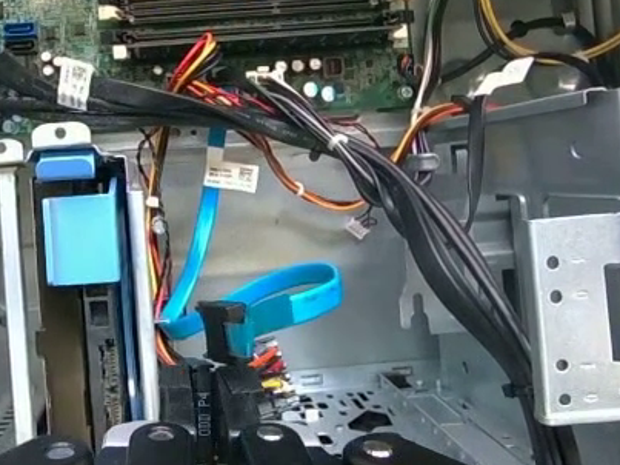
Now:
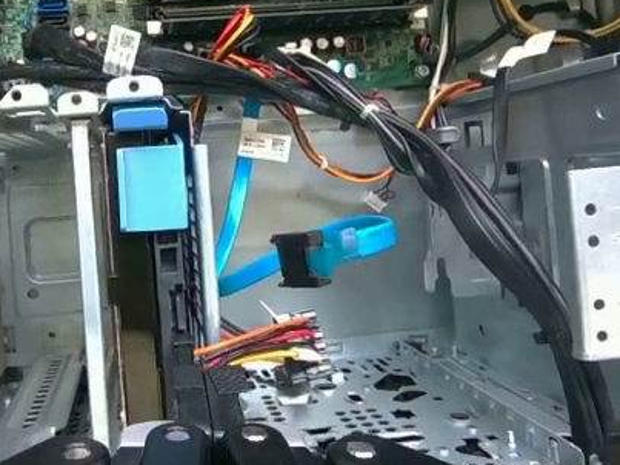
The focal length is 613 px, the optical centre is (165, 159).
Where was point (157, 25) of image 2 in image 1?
[123, 50]
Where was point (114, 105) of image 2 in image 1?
[41, 152]
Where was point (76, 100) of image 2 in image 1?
[0, 149]
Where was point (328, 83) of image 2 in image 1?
[295, 112]
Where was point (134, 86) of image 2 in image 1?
[61, 133]
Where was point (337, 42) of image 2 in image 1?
[314, 64]
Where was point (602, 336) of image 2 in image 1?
[564, 399]
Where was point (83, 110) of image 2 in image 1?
[8, 158]
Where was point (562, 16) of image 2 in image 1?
[557, 32]
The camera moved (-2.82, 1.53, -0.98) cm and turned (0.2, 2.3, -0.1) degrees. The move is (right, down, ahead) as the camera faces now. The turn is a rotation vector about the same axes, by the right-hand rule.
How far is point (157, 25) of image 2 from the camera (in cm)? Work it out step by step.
Match in image 1: (123, 50)
Lens distortion: small
Corrected for the turn = (123, 50) rotated by (-0.2, -2.3, 0.1) degrees = (98, 52)
Shift in x = 98 − 157 = -59 px
Pixels from centre = 98 − 165 = -67 px
Depth = (focal length × move right − pixels from centre × move ahead) ÷ shift = (613 × (-2.82) − (-67) × (-0.98)) ÷ (-59) = (-1728.66 − 65.66) ÷ (-59) = -1794.32 ÷ (-59) = 30.4 cm
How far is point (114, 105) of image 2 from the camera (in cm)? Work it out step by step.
Match in image 1: (41, 152)
Lens distortion: small
Corrected for the turn = (41, 152) rotated by (-0.2, -2.3, 0.1) degrees = (15, 154)
Shift in x = 15 − 114 = -99 px
Pixels from centre = 15 − 165 = -150 px
Depth = (focal length × move right − pixels from centre × move ahead) ÷ shift = (613 × (-2.82) − (-150) × (-0.98)) ÷ (-99) = (-1728.66 − 147) ÷ (-99) = -1875.66 ÷ (-99) = 18.9 cm
